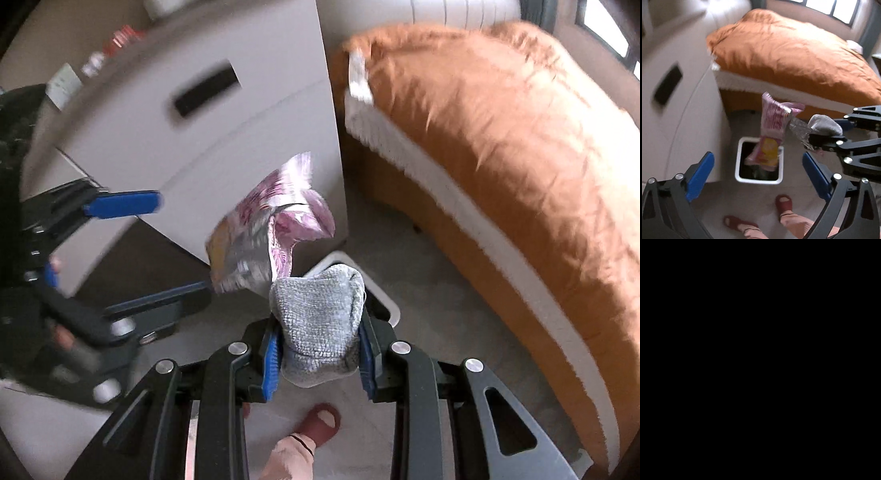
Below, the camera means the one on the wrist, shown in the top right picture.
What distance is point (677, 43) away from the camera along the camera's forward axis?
0.124 meters

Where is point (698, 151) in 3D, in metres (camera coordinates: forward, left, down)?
(0.291, 0.188, 0.096)

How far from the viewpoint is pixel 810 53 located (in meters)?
0.558

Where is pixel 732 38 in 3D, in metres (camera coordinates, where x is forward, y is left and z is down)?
(0.520, 0.162, -0.475)

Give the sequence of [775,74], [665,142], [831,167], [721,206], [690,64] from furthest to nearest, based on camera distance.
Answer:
[831,167] > [721,206] > [775,74] > [690,64] > [665,142]

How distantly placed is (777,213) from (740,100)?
0.791 metres

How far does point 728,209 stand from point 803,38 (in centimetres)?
135.9

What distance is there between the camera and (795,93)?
53.7 centimetres

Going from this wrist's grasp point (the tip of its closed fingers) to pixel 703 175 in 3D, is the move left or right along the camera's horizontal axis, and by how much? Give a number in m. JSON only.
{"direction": "left", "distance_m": 0.043}

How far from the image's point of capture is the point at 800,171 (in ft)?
2.405

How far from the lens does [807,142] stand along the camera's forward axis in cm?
12.7

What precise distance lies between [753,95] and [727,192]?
0.635m

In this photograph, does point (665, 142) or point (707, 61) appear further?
point (707, 61)

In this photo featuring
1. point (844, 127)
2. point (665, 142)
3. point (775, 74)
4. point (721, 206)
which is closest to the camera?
point (844, 127)

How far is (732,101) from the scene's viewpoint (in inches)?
25.98

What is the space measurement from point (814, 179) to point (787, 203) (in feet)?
2.344

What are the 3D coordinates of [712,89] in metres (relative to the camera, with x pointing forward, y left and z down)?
(0.349, 0.166, -0.104)

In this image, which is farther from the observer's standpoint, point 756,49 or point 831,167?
point 831,167

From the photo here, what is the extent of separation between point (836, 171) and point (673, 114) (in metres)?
1.088

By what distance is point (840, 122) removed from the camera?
121 millimetres

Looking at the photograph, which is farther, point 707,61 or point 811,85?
point 811,85

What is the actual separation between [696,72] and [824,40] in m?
1.188

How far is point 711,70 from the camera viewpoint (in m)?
0.311

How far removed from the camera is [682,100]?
0.191 metres

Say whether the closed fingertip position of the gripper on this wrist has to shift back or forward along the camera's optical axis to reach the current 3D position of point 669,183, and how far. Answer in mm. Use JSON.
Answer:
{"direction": "back", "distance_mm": 80}

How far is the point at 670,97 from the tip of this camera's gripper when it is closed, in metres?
0.176

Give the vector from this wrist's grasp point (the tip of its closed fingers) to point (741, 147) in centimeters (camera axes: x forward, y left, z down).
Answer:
(36.3, 8.5, 8.9)
